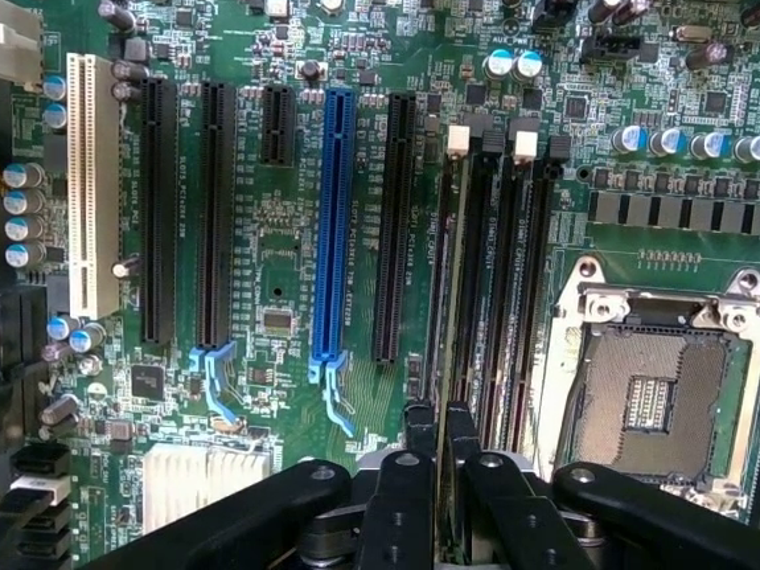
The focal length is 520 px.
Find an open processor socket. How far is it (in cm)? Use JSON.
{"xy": [653, 390], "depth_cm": 18.4}
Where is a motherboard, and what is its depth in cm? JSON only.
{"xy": [282, 281], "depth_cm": 18.4}
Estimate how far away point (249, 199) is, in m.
0.180
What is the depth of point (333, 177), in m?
0.169
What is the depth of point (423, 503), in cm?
8.8
